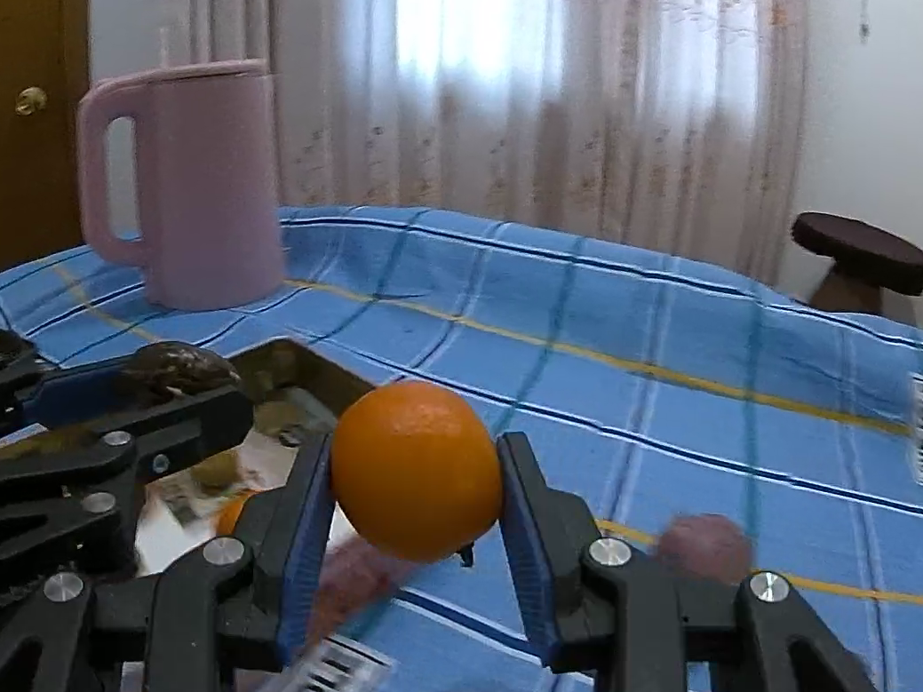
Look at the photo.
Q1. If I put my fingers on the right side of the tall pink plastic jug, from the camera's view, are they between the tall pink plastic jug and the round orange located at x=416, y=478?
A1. Yes.

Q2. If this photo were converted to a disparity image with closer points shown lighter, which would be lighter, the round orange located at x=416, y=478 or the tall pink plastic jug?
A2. The round orange.

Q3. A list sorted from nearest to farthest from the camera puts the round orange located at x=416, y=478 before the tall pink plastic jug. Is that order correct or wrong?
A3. Correct.

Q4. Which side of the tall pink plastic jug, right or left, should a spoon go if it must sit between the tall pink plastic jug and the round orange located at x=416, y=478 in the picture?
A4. Right.

